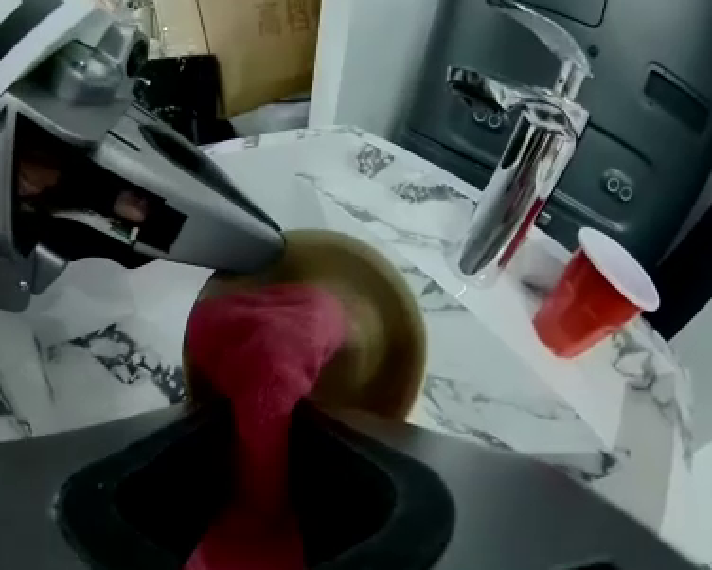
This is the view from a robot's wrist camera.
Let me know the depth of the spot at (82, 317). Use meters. 0.223
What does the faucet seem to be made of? It seems to be made of shiny, chrome-plated metal.
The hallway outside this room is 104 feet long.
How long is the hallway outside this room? 104 feet
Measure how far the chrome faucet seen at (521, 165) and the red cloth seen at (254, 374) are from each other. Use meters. 0.206
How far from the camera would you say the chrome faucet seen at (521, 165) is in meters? 0.185
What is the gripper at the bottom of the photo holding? A red cloth
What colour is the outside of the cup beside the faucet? Red
